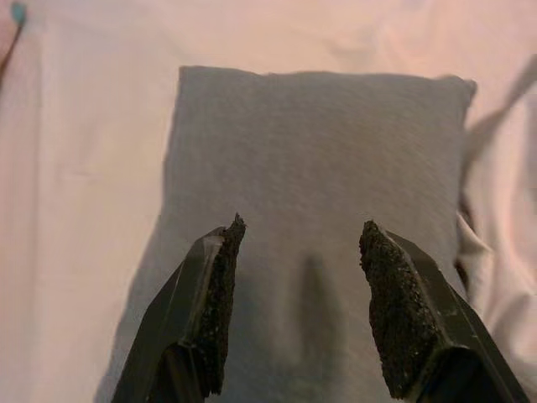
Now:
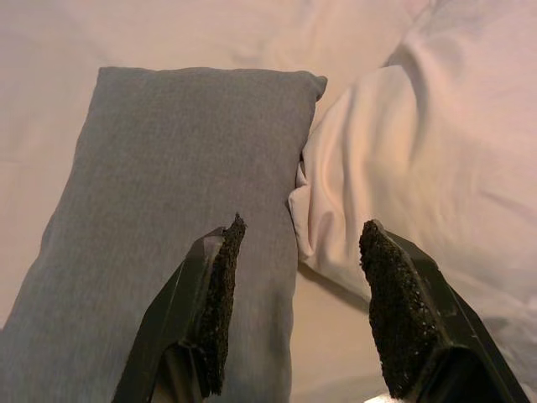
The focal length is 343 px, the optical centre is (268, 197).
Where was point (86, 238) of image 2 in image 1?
hidden
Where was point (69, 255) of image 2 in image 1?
hidden
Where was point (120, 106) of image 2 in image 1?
[222, 125]
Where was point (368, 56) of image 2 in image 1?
[515, 46]
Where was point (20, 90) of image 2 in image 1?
[90, 88]
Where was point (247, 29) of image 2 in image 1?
[348, 13]
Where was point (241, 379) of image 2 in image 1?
out of view
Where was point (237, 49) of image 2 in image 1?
[337, 39]
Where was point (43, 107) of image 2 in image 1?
[114, 110]
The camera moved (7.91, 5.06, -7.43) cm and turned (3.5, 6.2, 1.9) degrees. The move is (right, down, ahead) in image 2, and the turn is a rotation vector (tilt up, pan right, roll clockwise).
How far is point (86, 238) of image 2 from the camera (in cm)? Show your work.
Same point in image 1: hidden, so can't triangulate
Estimated depth ≈ 25.3 cm
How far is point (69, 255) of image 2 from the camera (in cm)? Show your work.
Same point in image 1: hidden, so can't triangulate
Estimated depth ≈ 25.2 cm
